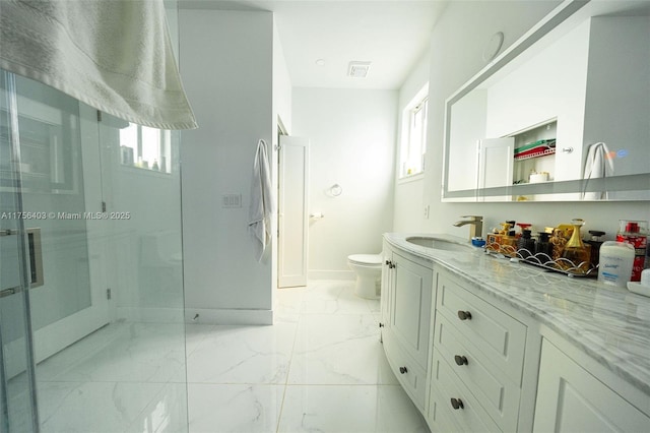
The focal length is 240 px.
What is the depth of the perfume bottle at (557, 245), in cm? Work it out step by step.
Edge pixels: (561, 230), (552, 258)
Physical span ≈ 11.2 cm
Span in pixels = √((561 - 552)² + (258 - 230)²) = 29 px
Distance from the camera = focal length · physical span / span in pixels = 240 · 11.2 / 29 = 92.7 cm
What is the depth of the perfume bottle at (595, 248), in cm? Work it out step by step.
Edge pixels: (601, 230), (592, 266)
Physical span ≈ 12.4 cm
Span in pixels = √((601 - 592)² + (266 - 230)²) = 37 px
Distance from the camera = focal length · physical span / span in pixels = 240 · 12.4 / 37 = 80.4 cm
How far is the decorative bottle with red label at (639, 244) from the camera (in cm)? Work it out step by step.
Edge pixels: (632, 220), (632, 281)
Physical span ≈ 17.5 cm
Span in pixels = 281 - 220 = 61 px
Distance from the camera = focal length · physical span / span in pixels = 240 · 17.5 / 61 = 68.9 cm
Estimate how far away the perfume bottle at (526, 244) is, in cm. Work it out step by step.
Edge pixels: (528, 226), (525, 259)
Physical span ≈ 13.4 cm
Span in pixels = √((528 - 525)² + (259 - 226)²) = 33 px
Distance from the camera = focal length · physical span / span in pixels = 240 · 13.4 / 33 = 97.5 cm
